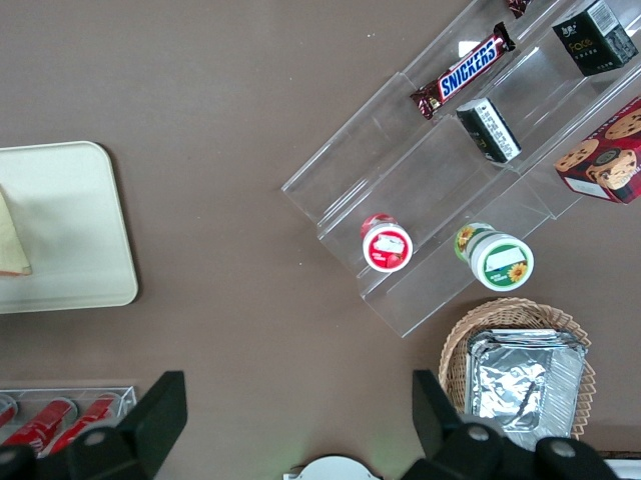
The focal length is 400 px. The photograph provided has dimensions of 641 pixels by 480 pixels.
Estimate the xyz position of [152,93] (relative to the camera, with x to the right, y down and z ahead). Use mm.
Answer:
(-244, -202, 560)

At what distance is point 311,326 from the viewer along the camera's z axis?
0.65m

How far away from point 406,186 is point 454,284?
159mm

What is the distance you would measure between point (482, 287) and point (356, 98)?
352mm

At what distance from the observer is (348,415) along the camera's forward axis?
0.69 metres

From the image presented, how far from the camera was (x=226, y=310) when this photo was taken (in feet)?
2.12

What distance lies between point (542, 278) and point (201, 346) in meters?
0.56

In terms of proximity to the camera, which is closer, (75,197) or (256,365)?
(75,197)

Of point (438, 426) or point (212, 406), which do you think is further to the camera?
point (212, 406)

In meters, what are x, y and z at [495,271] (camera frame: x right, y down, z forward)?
(0.158, 0.032, 0.374)

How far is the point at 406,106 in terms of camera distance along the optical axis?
55.6 centimetres

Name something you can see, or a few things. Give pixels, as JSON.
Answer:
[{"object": "tray", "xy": [60, 230]}]

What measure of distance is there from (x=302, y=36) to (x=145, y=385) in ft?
2.01

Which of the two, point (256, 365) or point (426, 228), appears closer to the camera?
point (426, 228)

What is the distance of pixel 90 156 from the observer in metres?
0.58

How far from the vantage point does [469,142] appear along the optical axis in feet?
1.87

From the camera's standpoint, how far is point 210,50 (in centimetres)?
54.1

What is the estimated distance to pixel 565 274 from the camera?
24.35 inches
